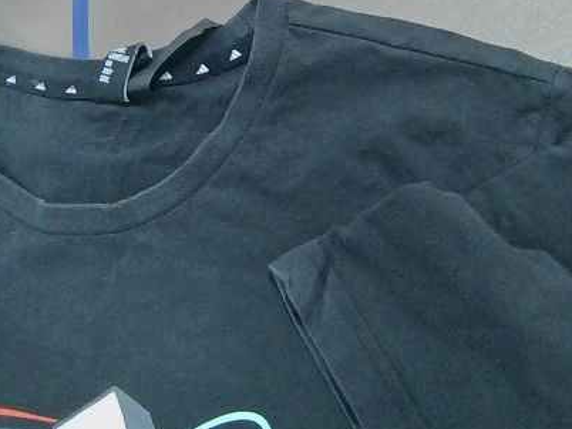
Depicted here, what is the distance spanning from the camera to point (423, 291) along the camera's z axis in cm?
28.2

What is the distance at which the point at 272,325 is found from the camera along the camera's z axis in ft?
1.017

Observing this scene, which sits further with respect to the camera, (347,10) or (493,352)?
(347,10)

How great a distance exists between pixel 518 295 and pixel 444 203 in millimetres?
44

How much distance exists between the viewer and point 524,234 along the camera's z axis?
292 mm

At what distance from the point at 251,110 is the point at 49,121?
4.65 inches

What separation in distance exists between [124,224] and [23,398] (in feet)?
0.332

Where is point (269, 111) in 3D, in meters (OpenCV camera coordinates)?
(-0.008, -0.051, 0.326)

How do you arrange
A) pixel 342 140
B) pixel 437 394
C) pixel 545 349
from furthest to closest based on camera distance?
1. pixel 342 140
2. pixel 437 394
3. pixel 545 349

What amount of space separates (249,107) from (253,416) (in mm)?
146

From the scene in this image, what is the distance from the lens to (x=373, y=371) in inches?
11.57

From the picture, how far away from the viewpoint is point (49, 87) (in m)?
0.360

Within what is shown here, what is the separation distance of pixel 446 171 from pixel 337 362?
0.099 metres

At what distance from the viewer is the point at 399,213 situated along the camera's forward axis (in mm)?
279

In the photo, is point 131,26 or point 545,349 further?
point 131,26

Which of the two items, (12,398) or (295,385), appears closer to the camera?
(295,385)

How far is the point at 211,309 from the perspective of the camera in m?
0.317

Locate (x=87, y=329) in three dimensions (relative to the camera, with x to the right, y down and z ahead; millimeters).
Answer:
(-100, 58, 331)

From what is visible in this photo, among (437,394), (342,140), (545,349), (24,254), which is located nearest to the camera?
(545,349)

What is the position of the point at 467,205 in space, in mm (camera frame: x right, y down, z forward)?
(74, -4, 274)

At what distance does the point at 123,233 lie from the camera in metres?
0.332

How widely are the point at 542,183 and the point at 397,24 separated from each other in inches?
3.93

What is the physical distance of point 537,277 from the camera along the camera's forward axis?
259mm
